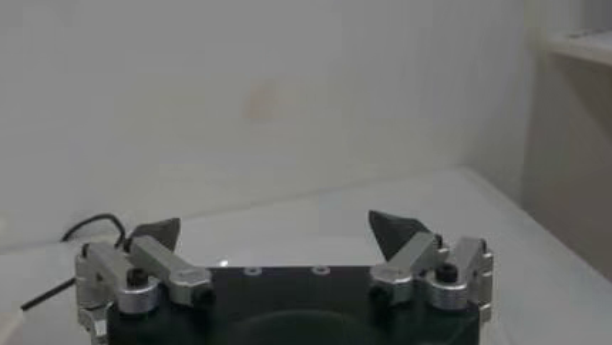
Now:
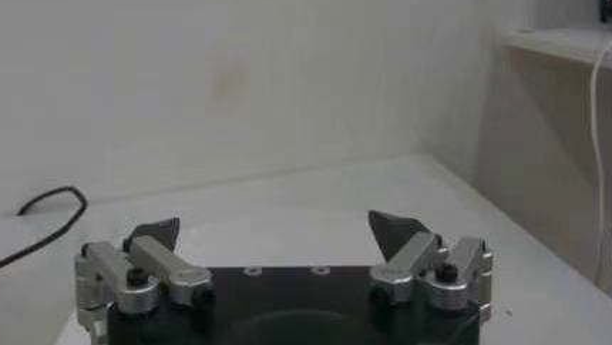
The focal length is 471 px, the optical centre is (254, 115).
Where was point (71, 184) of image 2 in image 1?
[109, 211]
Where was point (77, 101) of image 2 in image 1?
[113, 130]
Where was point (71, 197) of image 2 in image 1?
[109, 224]
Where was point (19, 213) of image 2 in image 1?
[61, 240]
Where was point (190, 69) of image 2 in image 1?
[221, 93]
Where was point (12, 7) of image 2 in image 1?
[47, 42]
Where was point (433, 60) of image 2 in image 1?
[473, 72]
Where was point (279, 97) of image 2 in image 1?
[313, 118]
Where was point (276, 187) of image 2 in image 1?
[314, 209]
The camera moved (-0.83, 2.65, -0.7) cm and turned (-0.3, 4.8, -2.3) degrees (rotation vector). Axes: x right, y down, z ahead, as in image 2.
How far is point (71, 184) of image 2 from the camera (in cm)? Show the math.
In image 1: (109, 211)
Lens distortion: small
Corrected for the turn = (109, 211) rotated by (0.3, -4.8, 2.3) degrees = (61, 204)
Shift in y = 204 - 184 = 20 px
Pixels from centre = 204 - 115 = 89 px
Depth = (focal length × move down - pixels from centre × move ahead) / shift = (471 × 2.65 - 89 × (-0.7)) / 20 = (1248.15 - (-62.3)) / 20 = 1310.45 / 20 = 65.5 cm
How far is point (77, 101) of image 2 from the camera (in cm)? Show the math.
In image 1: (113, 130)
Lens distortion: small
Corrected for the turn = (113, 130) rotated by (0.3, -4.8, 2.3) degrees = (68, 121)
Shift in y = 121 - 101 = 20 px
Pixels from centre = 121 - 115 = 6 px
Depth = (focal length × move down - pixels from centre × move ahead) / shift = (471 × 2.65 - 6 × (-0.7)) / 20 = (1248.15 - (-4.2)) / 20 = 1252.35 / 20 = 62.6 cm
